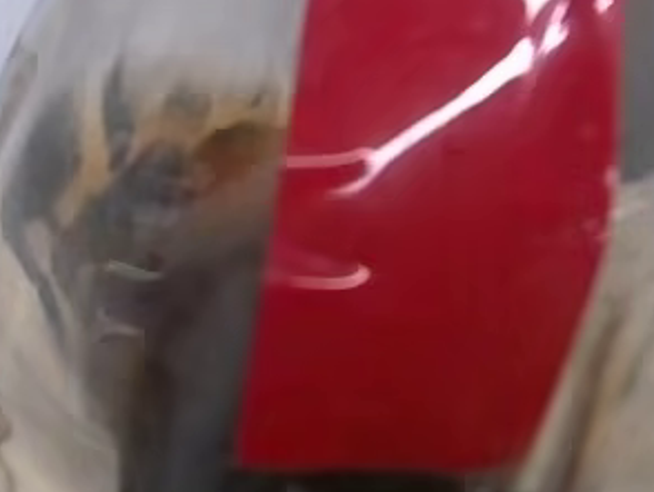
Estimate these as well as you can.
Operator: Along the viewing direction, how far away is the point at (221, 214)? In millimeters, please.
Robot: 147 millimeters.
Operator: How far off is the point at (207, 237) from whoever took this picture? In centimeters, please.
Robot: 14.5 centimeters.
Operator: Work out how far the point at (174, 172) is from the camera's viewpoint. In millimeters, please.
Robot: 159 millimeters.
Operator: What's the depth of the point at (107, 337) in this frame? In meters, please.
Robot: 0.140 meters.
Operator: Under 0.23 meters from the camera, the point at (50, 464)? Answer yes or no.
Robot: Yes.
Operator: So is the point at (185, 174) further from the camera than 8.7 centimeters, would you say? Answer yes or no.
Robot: Yes.
